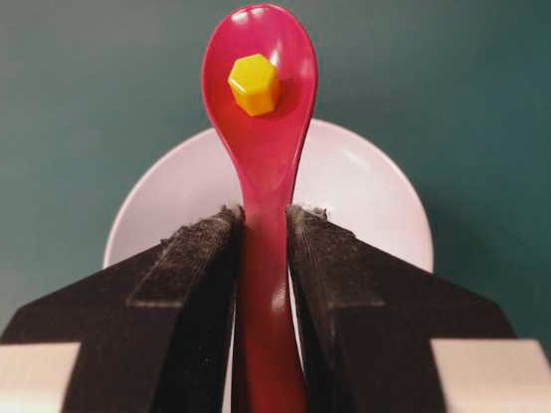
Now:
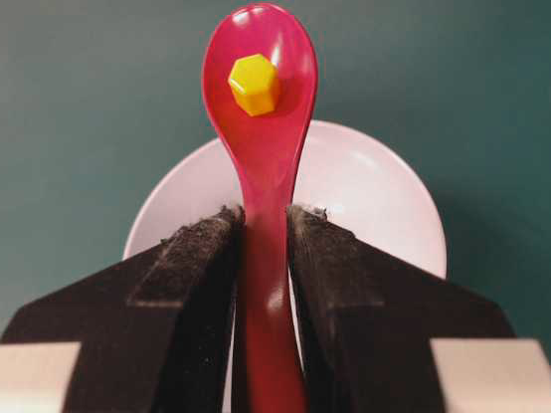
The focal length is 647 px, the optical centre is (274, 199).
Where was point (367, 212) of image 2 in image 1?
[356, 213]
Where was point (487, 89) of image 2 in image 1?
[481, 96]
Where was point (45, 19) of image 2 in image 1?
[38, 1]
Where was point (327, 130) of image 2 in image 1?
[319, 129]
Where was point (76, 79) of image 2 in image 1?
[67, 64]
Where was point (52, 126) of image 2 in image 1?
[40, 111]
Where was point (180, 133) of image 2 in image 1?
[171, 125]
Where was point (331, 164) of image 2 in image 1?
[322, 163]
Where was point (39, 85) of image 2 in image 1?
[29, 68]
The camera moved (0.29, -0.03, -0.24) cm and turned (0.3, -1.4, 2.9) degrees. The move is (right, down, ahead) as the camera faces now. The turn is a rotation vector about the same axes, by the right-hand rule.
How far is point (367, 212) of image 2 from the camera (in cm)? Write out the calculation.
Same point in image 1: (356, 213)
Lens distortion: small
Without the rotation = (356, 213) rotated by (-0.3, 1.4, -2.9) degrees = (373, 212)
Disparity in x = 373 - 367 = 6 px, too small to triangulate
Estimated depth ≈ 35.2 cm
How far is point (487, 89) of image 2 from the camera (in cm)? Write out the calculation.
Same point in image 1: (481, 96)
Lens distortion: small
Without the rotation = (481, 96) rotated by (-0.3, 1.4, -2.9) degrees = (493, 88)
Disparity in x = 493 - 487 = 6 px, too small to triangulate
Estimated depth ≈ 40.4 cm
